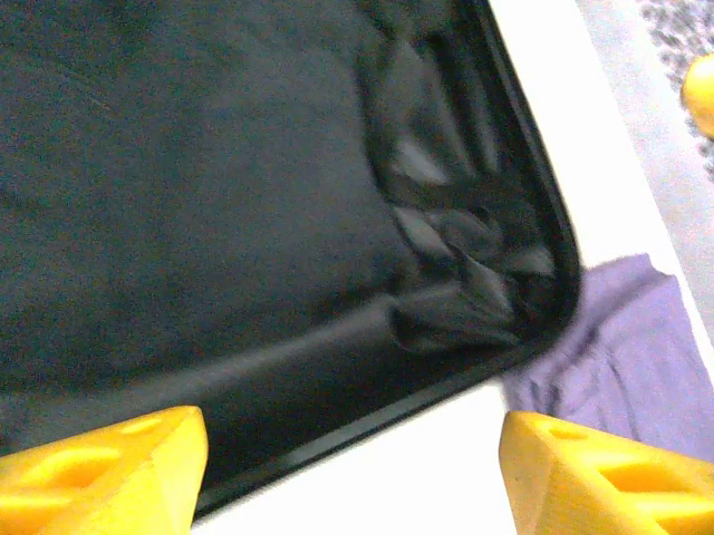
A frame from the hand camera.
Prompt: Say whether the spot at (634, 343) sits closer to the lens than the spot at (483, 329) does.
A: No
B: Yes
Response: A: No

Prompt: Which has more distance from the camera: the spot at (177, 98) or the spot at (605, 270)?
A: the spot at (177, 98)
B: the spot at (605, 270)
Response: B: the spot at (605, 270)

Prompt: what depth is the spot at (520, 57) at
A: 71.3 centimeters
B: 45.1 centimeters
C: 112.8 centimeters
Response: B: 45.1 centimeters

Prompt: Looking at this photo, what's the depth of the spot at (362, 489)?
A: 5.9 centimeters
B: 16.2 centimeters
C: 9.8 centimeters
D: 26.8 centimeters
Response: D: 26.8 centimeters

